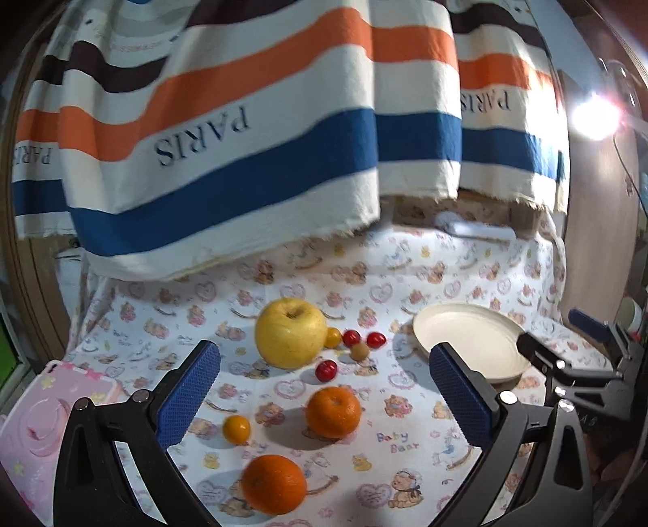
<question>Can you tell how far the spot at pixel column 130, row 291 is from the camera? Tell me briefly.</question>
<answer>The spot at pixel column 130, row 291 appears at a camera distance of 0.32 metres.</answer>
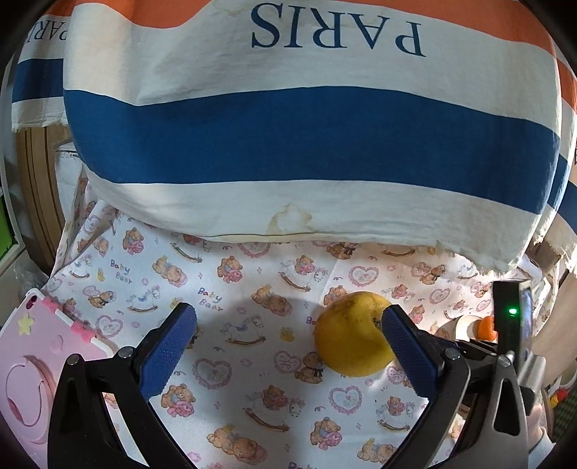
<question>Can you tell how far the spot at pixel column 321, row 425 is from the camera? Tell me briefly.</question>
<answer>The spot at pixel column 321, row 425 appears at a camera distance of 0.15 metres.</answer>
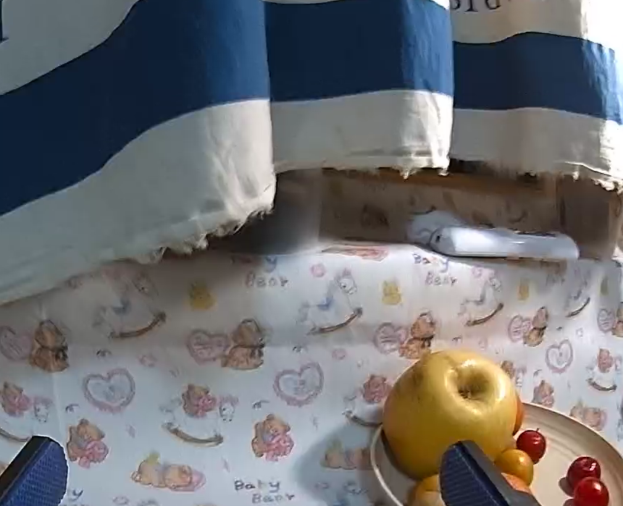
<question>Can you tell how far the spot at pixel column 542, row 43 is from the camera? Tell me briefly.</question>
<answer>The spot at pixel column 542, row 43 appears at a camera distance of 0.29 metres.</answer>
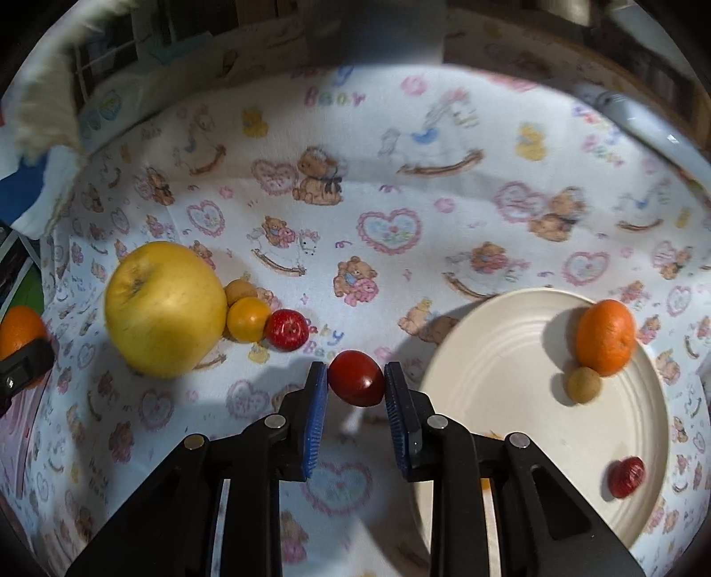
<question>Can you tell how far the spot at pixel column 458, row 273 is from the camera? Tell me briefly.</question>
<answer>The spot at pixel column 458, row 273 appears at a camera distance of 0.16 metres.</answer>
